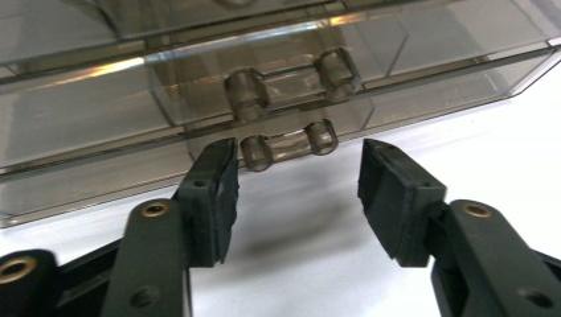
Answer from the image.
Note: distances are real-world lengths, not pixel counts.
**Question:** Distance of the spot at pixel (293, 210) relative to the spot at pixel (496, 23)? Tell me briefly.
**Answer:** That's roughly 91 mm.

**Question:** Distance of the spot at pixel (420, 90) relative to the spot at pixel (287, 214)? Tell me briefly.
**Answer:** That's roughly 70 mm.

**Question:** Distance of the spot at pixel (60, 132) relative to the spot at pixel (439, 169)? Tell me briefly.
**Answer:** That's roughly 137 mm.

